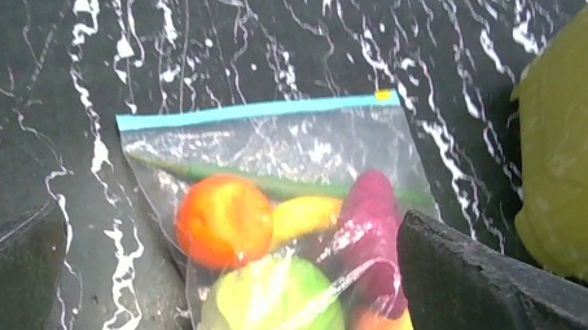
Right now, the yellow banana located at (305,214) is 12 inches from the gripper tips.
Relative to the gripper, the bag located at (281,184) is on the right.
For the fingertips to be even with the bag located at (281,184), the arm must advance 8 inches.
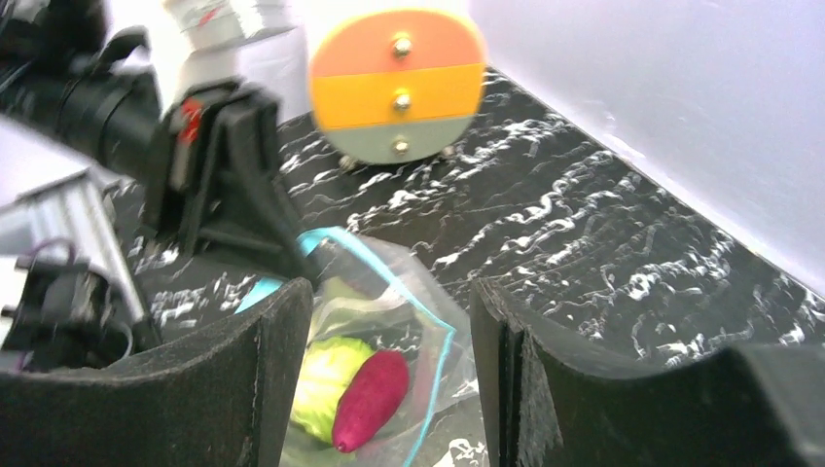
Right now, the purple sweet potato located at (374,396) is 9 inches from the gripper tips.
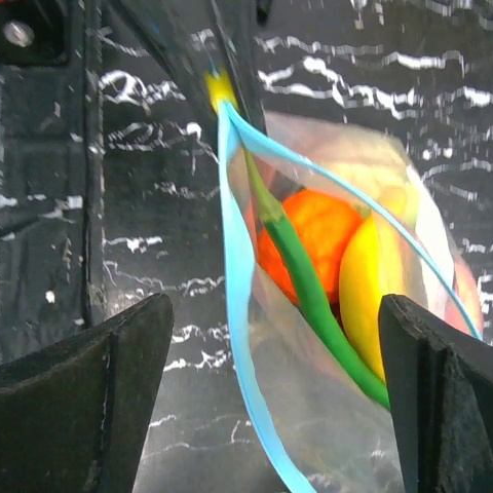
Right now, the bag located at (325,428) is 10 inches from the gripper tips.
